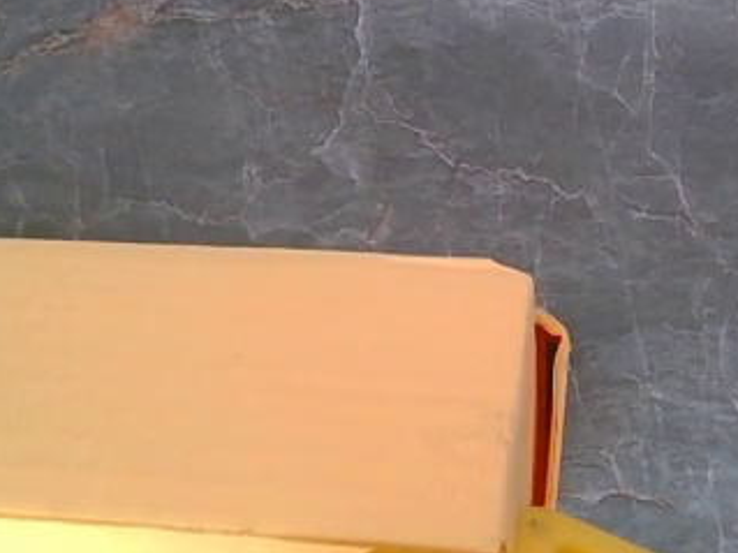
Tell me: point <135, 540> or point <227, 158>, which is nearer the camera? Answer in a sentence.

Checking point <135, 540> against point <227, 158>, the one with less depth is point <135, 540>.

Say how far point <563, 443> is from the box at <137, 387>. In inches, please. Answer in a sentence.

Taking depth into account, point <563, 443> and the box at <137, 387> are 5in apart.

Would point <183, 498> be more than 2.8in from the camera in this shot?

yes

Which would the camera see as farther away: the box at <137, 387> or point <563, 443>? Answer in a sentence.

Comparing how far the box at <137, 387> and point <563, 443> are from the camera, the farther is point <563, 443>.

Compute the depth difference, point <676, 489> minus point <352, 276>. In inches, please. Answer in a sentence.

Compared with point <352, 276>, point <676, 489> is farther from the lens by 4in.

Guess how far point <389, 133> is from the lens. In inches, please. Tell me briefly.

In this image, the depth of point <389, 133> is roughly 8in.

